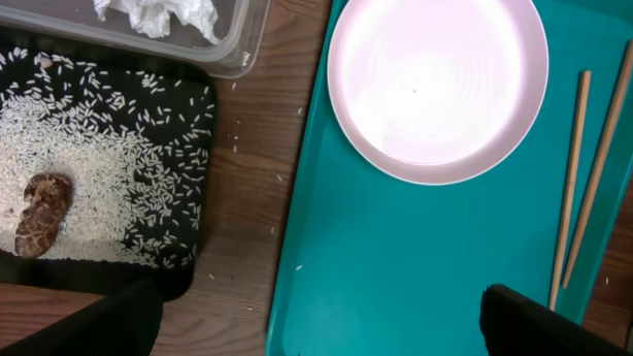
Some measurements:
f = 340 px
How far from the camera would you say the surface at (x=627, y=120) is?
303 millimetres
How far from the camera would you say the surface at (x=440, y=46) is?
286 millimetres
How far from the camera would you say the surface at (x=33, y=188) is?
267 millimetres
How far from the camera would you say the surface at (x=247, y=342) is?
320 millimetres
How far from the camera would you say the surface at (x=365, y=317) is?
322 millimetres
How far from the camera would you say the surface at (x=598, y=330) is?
345 millimetres
